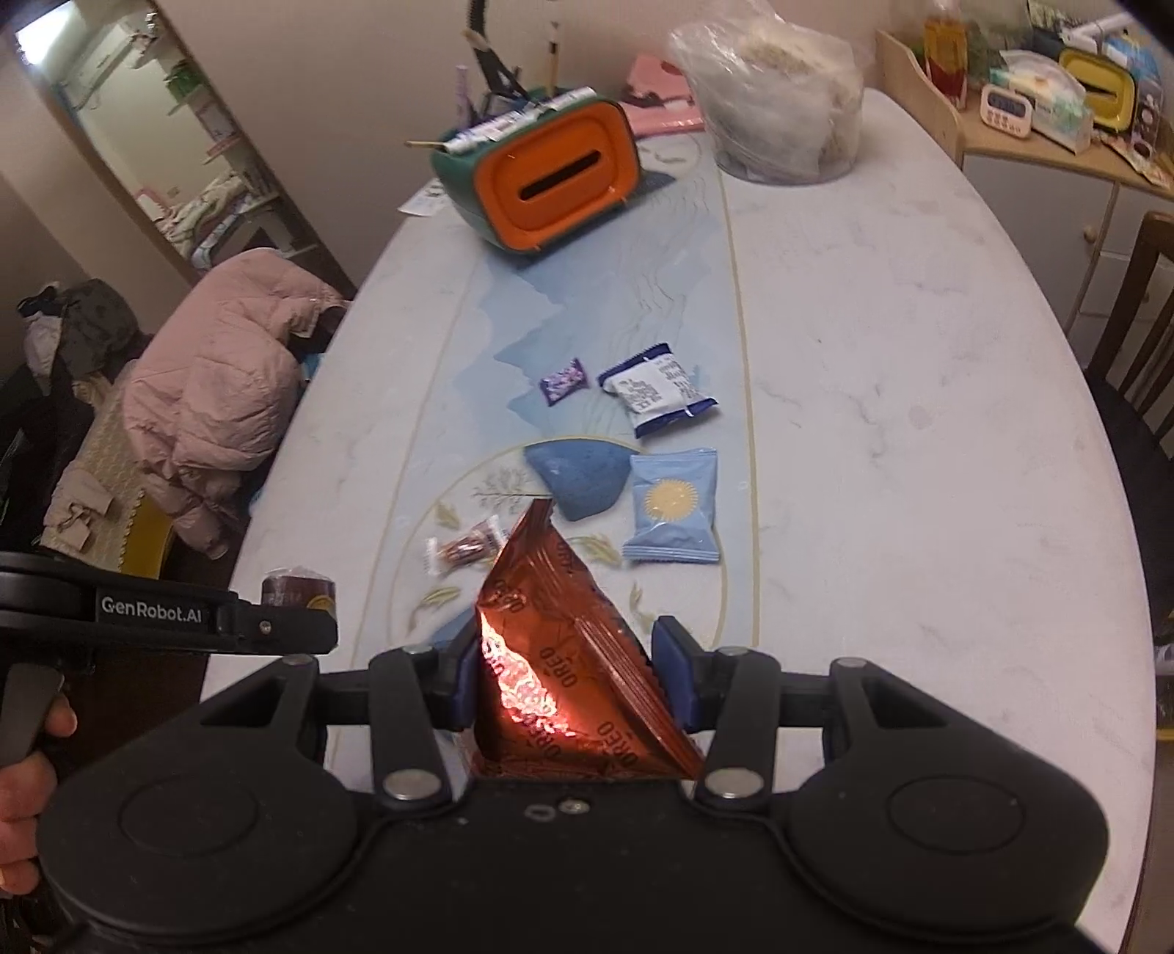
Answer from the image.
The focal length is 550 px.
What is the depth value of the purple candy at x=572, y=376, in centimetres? 44.6 cm
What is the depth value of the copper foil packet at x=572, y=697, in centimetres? 11.2 cm
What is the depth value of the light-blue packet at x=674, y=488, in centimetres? 36.3 cm
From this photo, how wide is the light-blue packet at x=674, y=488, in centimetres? 5.4 cm
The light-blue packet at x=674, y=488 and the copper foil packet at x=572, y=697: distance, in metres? 0.264 m
